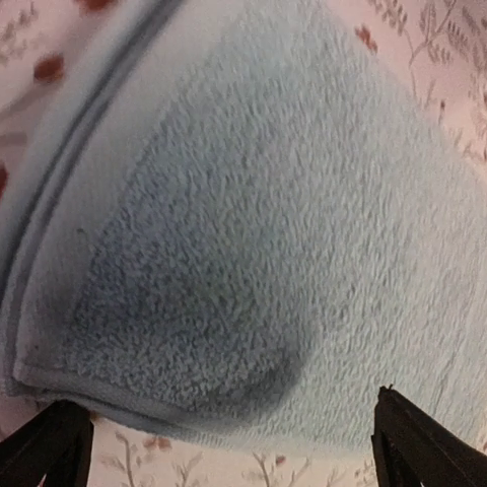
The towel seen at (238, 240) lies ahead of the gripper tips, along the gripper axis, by 1.7 inches.
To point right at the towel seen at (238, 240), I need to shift 0.1 inches right and 1.4 inches up.
